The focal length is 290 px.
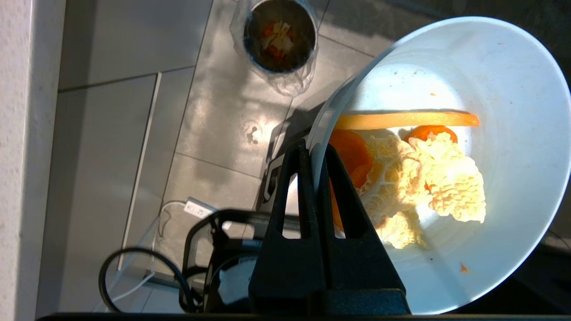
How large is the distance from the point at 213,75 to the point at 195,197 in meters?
0.518

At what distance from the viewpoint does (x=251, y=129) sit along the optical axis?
1145mm

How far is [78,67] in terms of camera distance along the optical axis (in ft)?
1.171

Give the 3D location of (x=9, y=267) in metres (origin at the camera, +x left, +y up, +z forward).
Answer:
(0.328, -0.122, 0.341)

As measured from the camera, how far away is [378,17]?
1.009m

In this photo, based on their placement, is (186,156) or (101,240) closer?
(101,240)

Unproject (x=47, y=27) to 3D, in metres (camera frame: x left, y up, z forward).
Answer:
(0.221, 0.128, 0.265)

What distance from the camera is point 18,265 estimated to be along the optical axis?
34.2cm

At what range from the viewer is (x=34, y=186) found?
32.2 cm

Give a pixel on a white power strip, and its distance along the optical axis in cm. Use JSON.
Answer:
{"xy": [196, 207], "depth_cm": 121.4}

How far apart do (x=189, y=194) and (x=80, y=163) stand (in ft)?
2.642

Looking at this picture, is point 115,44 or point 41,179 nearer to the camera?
point 41,179

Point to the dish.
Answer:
[508, 89]

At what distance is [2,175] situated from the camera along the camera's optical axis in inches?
11.99

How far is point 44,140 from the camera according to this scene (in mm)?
310

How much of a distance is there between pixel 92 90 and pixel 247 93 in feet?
2.358

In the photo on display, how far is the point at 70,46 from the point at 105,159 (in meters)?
0.250

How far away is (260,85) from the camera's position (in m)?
1.082

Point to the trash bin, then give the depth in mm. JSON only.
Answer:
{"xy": [280, 35], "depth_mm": 972}

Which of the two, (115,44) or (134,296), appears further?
(134,296)
